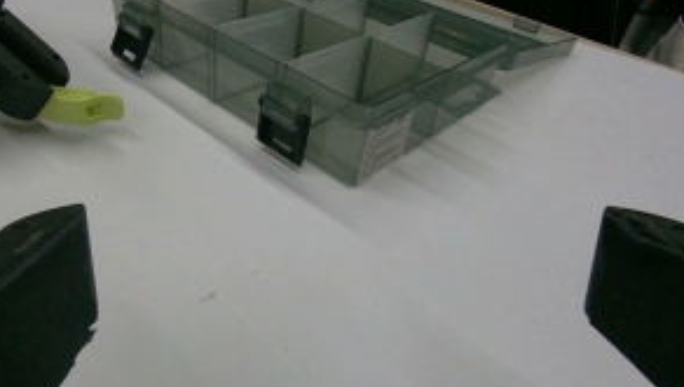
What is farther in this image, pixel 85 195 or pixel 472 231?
pixel 472 231

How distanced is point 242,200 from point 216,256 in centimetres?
3.3

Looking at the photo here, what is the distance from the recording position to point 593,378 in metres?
0.168

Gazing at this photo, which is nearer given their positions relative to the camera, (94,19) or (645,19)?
(94,19)

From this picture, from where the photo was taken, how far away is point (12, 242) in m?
0.068

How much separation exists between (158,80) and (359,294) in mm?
176

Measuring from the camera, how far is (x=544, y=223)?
8.96 inches

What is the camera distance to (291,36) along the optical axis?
0.933 ft

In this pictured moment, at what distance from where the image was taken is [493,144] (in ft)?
0.904

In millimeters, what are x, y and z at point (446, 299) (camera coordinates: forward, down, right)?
(184, 37, 36)

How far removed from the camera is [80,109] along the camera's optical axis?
21.0 centimetres

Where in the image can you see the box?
(317, 41)

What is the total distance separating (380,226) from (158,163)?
0.101 m

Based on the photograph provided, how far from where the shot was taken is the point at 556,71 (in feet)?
1.200

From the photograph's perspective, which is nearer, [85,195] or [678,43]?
[85,195]

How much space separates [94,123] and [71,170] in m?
0.024

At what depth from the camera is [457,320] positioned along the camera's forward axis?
0.178 meters

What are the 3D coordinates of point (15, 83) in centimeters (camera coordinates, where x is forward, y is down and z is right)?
(19.7, -4.5, -13.4)
